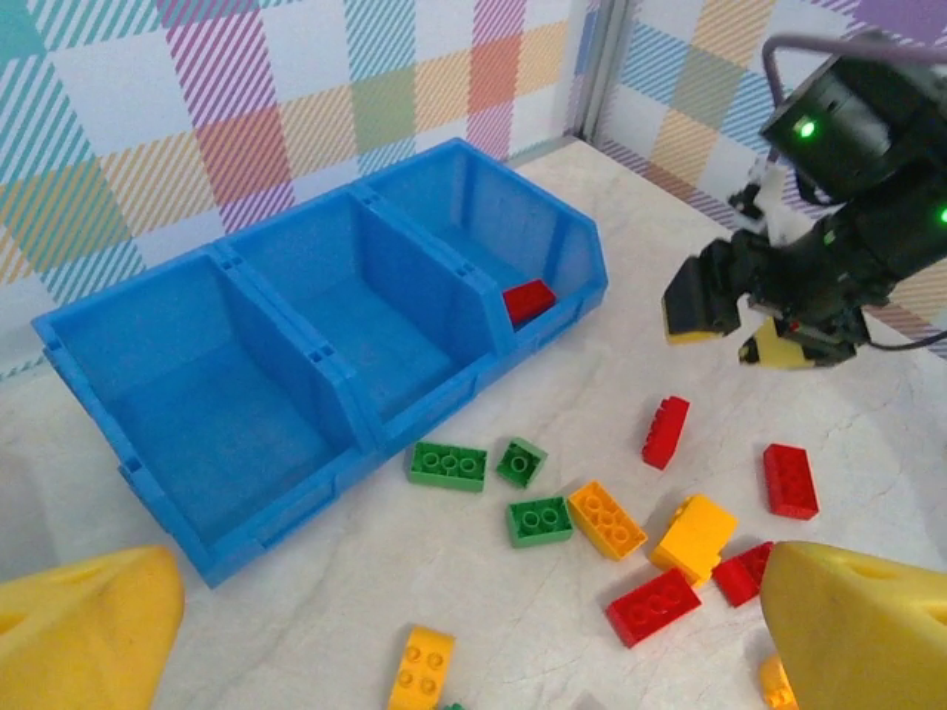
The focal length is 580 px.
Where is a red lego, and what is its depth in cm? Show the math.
Location: (659, 602)
Edges: (614, 629), (687, 584)
Span in the image = sqrt((687 - 614)^2 + (629 - 584)^2) = 86 px
Actual span ≈ 6.7 cm
Depth = focal length * actual span / span in the image = 580 * 6.7 / 86 = 45.2 cm
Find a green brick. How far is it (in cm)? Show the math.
Location: (537, 521)
Edges: (510, 526), (568, 518)
Span in the image = sqrt((568 - 510)^2 + (526 - 518)^2) = 59 px
Actual span ≈ 4.8 cm
Depth = focal length * actual span / span in the image = 580 * 4.8 / 59 = 47.2 cm
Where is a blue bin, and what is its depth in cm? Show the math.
Location: (252, 373)
Edges: (267, 221), (419, 436)
Span in the image = sqrt((419 - 267)^2 + (436 - 221)^2) = 263 px
Actual span ≈ 24.7 cm
Depth = focal length * actual span / span in the image = 580 * 24.7 / 263 = 54.5 cm
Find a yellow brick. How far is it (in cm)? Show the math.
Location: (600, 516)
Edges: (575, 491), (631, 552)
Span in the image = sqrt((631 - 575)^2 + (552 - 491)^2) = 83 px
Actual span ≈ 6.5 cm
Depth = focal length * actual span / span in the image = 580 * 6.5 / 83 = 45.4 cm
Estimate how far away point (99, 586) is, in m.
0.075
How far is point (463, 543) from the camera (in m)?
0.473
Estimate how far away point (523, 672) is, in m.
0.415
